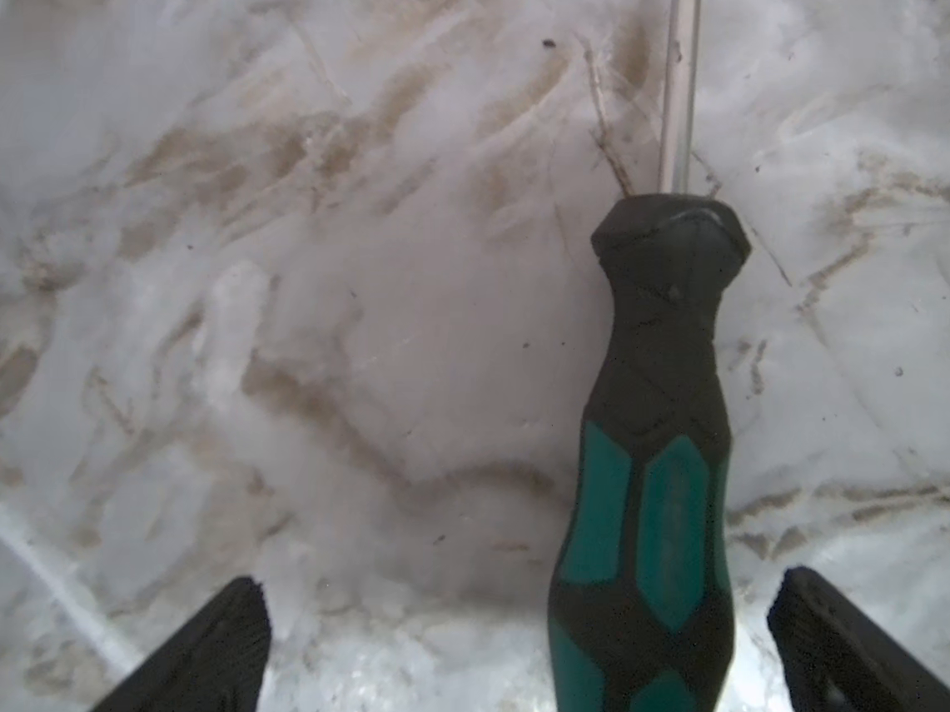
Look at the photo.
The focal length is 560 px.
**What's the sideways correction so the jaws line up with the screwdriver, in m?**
0.018 to the right

